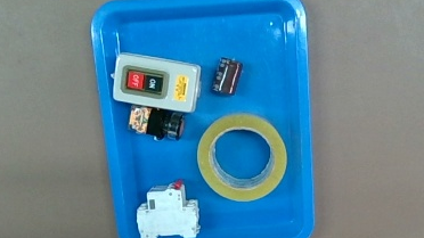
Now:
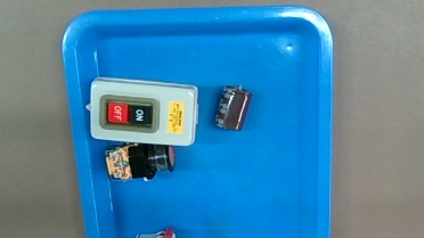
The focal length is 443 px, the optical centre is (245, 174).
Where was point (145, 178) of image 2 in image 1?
[156, 137]
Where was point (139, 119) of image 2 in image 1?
[152, 86]
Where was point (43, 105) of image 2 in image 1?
[77, 80]
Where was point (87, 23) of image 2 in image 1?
[110, 9]
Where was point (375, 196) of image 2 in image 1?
[354, 147]
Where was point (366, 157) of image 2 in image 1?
[343, 114]
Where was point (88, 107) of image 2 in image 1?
[112, 76]
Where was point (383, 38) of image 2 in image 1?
[350, 11]
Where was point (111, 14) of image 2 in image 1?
[127, 2]
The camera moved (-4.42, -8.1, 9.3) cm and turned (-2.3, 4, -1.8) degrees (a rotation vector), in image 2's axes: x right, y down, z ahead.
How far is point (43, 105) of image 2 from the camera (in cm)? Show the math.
Match in image 1: (77, 80)
Lens distortion: small
Without the rotation = (77, 80) rotated by (2.3, -4, 1.8) degrees = (42, 52)
Parallax in y = 52 - 105 = -53 px
Pixels from centre = 52 - 174 = -122 px
Depth = (focal length * move down - pixels from centre * move ahead) / parallax = (443 * (-8.1) - (-122) * 9.3) / (-53) = (-3588.3 - (-1134.6)) / (-53) = -2453.7 / (-53) = 46.3 cm
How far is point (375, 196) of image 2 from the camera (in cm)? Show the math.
Match in image 1: (354, 147)
Lens distortion: small
Without the rotation = (354, 147) rotated by (2.3, -4, 1.8) degrees = (323, 133)
Parallax in y = 133 - 196 = -63 px
Pixels from centre = 133 - 174 = -41 px
Depth = (focal length * move down - pixels from centre * move ahead) / parallax = (443 * (-8.1) - (-41) * 9.3) / (-63) = (-3588.3 - (-381.3)) / (-63) = -3207 / (-63) = 50.9 cm
